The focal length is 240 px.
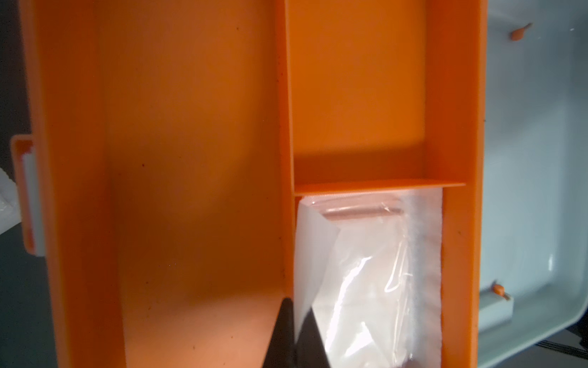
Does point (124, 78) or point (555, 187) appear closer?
point (124, 78)

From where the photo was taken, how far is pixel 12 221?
17.6 cm

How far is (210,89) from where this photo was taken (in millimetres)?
100

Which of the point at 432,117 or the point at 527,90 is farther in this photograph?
the point at 527,90

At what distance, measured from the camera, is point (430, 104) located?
0.117 m

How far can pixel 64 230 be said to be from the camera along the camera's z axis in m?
0.080

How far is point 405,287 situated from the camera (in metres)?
0.126

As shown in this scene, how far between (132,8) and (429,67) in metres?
0.133

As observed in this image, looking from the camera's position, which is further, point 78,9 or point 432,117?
point 432,117

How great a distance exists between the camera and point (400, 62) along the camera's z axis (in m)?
0.115

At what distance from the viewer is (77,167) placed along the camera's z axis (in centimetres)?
8.3

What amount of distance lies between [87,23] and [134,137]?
0.040m

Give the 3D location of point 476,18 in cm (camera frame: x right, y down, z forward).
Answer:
(7.6, -6.4, 9.8)

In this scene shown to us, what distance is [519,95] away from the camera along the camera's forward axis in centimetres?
14.6

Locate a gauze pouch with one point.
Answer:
(365, 287)

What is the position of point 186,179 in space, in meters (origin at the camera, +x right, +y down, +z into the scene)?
(-0.046, -0.002, 0.103)

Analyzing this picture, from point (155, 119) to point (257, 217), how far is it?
0.058 metres
